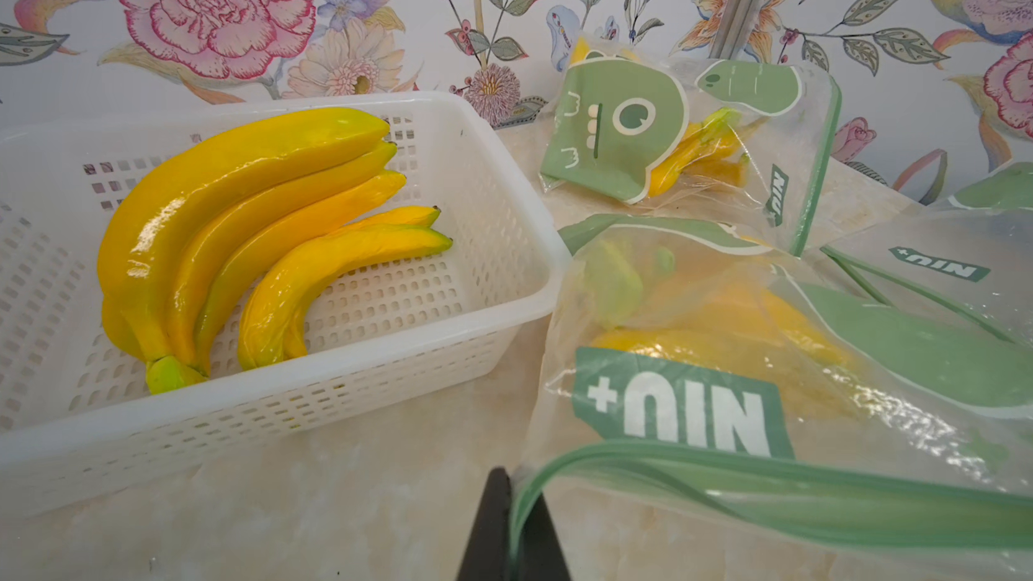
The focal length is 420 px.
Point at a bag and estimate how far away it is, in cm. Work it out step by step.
Position in the image: (669, 130)
Endpoints: (560, 96), (825, 166)
Span in pixels = √((825 − 560)² + (166 − 96)²) = 274 px
Real span ≈ 28.4 cm
Distance from the camera = focal length × real span / span in pixels = 420 × 28.4 / 274 = 43.5 cm
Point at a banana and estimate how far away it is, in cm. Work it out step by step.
Position in the image: (334, 254)
Endpoints: (238, 337), (405, 225)
Span in pixels = √((405 − 238)² + (337 − 225)²) = 201 px
Real span ≈ 13.3 cm
Distance from the camera = focal length × real span / span in pixels = 420 × 13.3 / 201 = 27.8 cm
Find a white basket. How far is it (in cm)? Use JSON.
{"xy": [61, 394], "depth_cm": 26.7}
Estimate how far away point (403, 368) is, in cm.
23.8
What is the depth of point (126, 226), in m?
0.225
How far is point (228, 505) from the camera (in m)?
0.233
